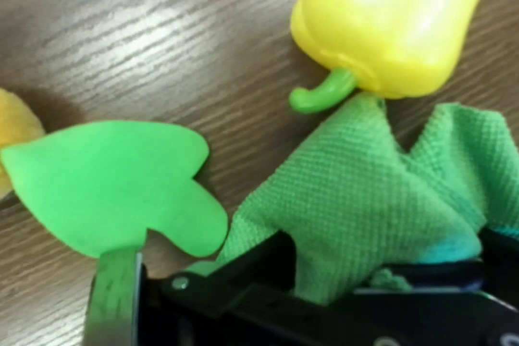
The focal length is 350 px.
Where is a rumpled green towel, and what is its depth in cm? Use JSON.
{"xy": [355, 202], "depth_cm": 11.8}
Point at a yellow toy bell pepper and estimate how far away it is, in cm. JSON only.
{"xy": [389, 43], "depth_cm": 10.6}
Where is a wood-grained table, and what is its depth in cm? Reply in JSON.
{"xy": [230, 33], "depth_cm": 12.6}
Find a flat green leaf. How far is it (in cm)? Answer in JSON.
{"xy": [105, 178], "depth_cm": 11.4}
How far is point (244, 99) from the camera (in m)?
0.131
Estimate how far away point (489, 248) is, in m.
0.130
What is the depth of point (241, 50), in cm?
12.7
